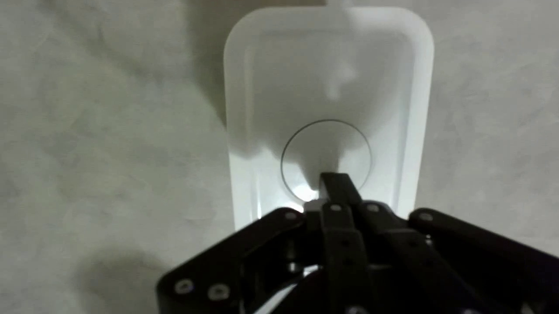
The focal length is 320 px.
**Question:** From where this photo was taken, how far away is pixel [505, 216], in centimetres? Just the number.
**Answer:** 40.1

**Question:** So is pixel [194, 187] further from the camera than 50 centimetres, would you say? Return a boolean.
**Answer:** false

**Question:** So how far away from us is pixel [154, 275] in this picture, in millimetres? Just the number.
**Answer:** 381

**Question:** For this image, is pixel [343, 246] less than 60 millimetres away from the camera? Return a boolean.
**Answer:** false

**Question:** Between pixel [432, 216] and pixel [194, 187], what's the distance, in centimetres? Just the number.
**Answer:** 27.3

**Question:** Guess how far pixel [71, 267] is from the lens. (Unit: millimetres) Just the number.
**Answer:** 368

